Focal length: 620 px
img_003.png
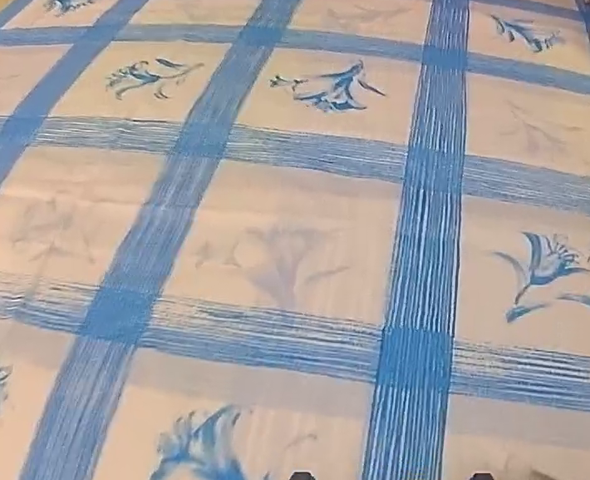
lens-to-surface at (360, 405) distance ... 21.8 cm
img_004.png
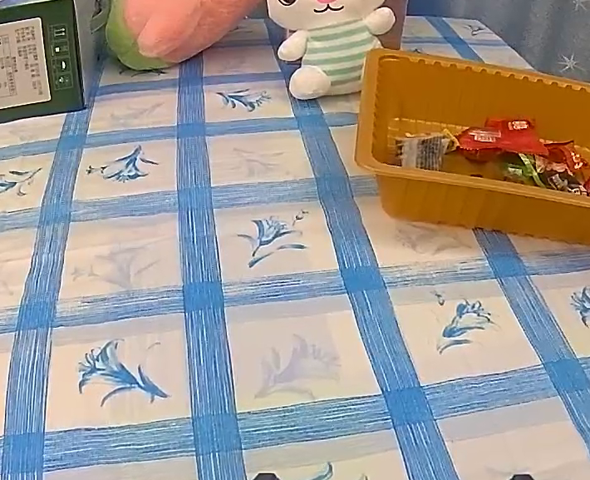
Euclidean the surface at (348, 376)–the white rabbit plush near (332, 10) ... 38.6 cm
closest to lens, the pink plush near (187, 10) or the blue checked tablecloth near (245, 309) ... the blue checked tablecloth
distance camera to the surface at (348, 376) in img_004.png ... 38.3 cm
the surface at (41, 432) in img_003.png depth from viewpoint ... 21.5 cm
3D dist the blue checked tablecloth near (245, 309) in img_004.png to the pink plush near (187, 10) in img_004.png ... 37.6 cm
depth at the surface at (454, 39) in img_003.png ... 39.3 cm
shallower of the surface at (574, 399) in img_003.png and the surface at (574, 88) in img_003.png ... the surface at (574, 399) in img_003.png
